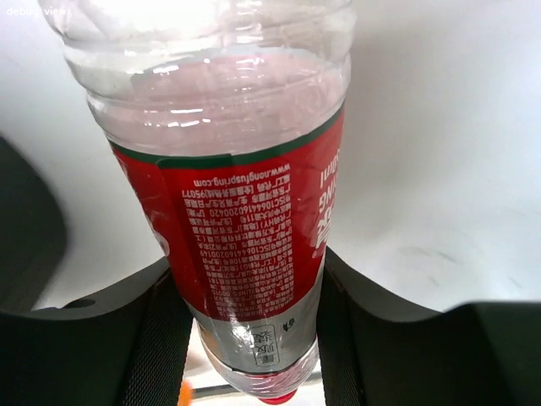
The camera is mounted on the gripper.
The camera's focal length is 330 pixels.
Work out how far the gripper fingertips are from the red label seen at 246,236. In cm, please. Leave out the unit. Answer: 7.1
